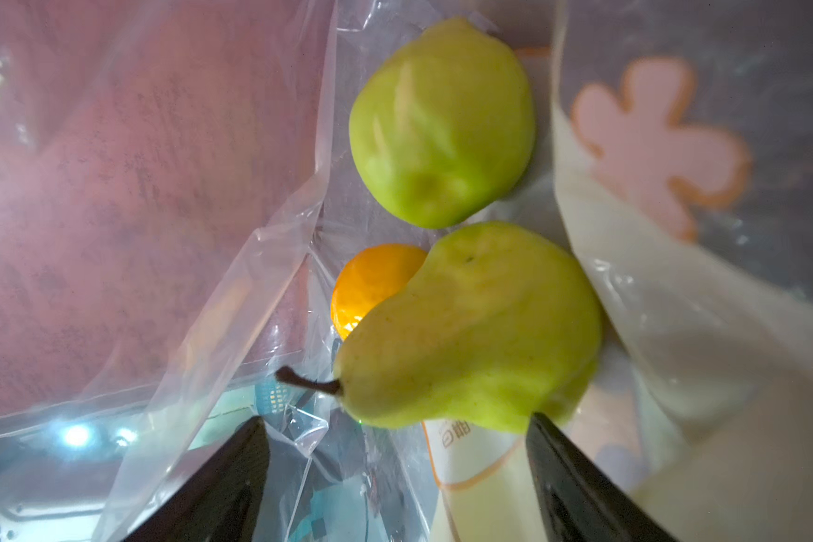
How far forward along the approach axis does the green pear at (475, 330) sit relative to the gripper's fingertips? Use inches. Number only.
0.8
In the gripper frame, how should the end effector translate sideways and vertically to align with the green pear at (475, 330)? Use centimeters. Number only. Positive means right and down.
2.6, -2.0
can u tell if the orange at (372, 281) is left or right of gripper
left
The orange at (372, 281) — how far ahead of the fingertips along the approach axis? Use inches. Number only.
3.3
